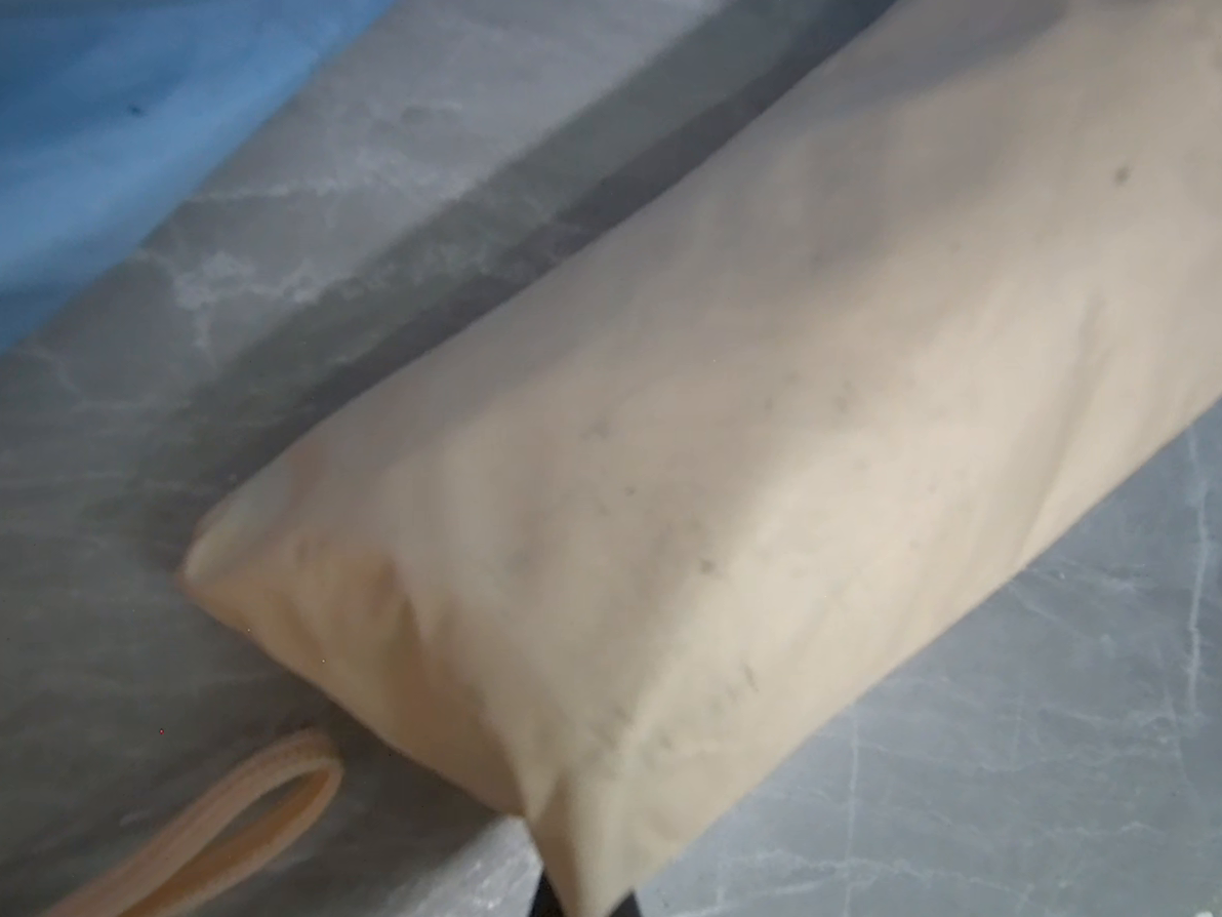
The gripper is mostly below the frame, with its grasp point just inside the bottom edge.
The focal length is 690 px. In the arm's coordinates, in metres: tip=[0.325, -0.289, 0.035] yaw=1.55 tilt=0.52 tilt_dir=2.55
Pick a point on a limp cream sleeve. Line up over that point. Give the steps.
Limp cream sleeve: pixel (795, 420)
Spot straight below the gripper: (552, 810)
Error right in the image ≈ 0.019 m
Error up in the image ≈ 0.058 m
Image right, in the arm's axes = (cos(yaw), sin(yaw)) = (cos(1.55), sin(1.55)) = (0.021, 1.000)
Image up, in the arm's axes = (-sin(yaw), cos(yaw)) = (-1.000, 0.021)
Move = error right × image right + error up × image up = 0.019 × (0.021, 1.000) + 0.058 × (-1.000, 0.021) = (-0.058, 0.020) m
Goal = tip + move = (0.325, -0.289) + (-0.058, 0.020) = (0.267, -0.269) m
Distance to move = √((-0.058)² + 0.020²) = 0.061 m
Already lined up (within 0.02 m)? 0.061 ≥ 0.02, so no
